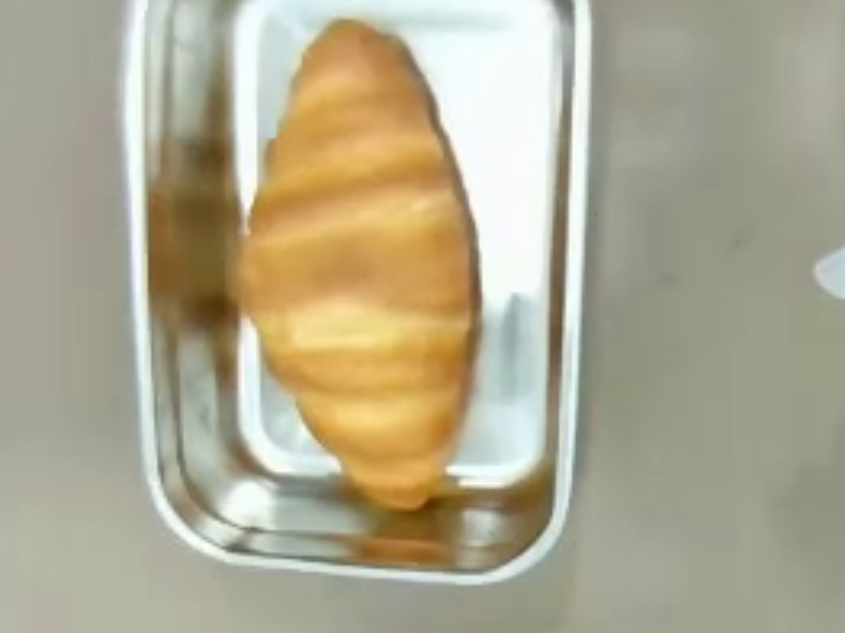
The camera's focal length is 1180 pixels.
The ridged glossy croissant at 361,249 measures 6.8 centimeters across.
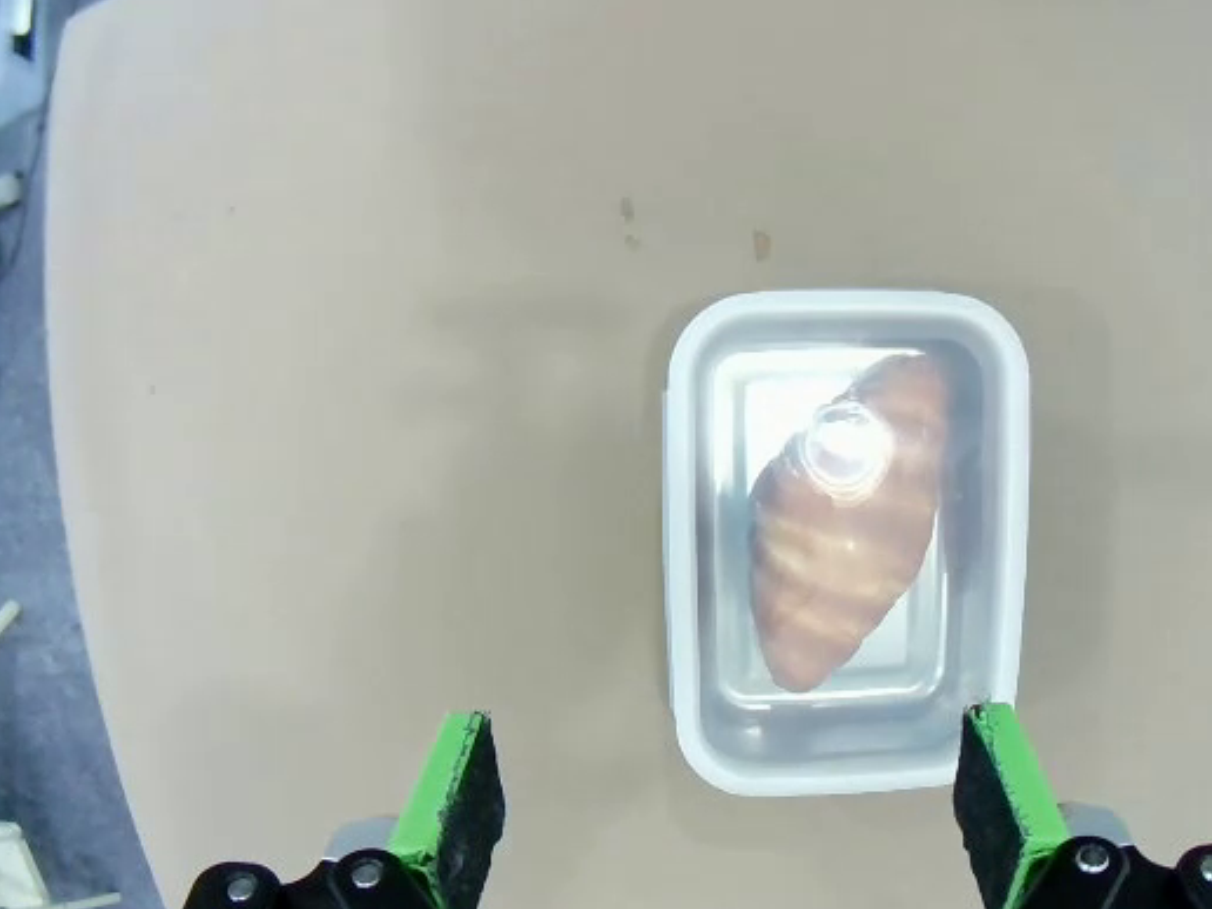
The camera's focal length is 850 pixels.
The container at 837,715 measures 16.0 centimeters across.
